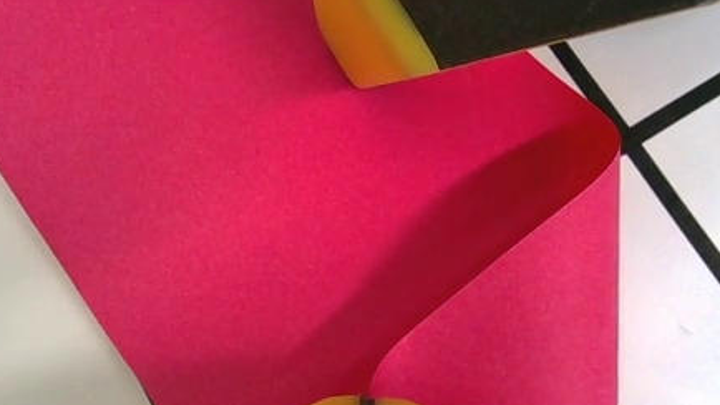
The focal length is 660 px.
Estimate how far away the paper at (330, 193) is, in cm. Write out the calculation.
True size ≈ 9.5 cm
Edges: (111, 339), (533, 59)
Size in the image = sqrt((533 - 111)^2 + (339 - 59)^2) = 506 px
Depth = focal length * true size / size in the image = 660 * 9.5 / 506 = 12.4 cm
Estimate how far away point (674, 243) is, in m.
0.125
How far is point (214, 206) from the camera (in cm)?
11.9
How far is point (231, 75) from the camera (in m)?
0.126
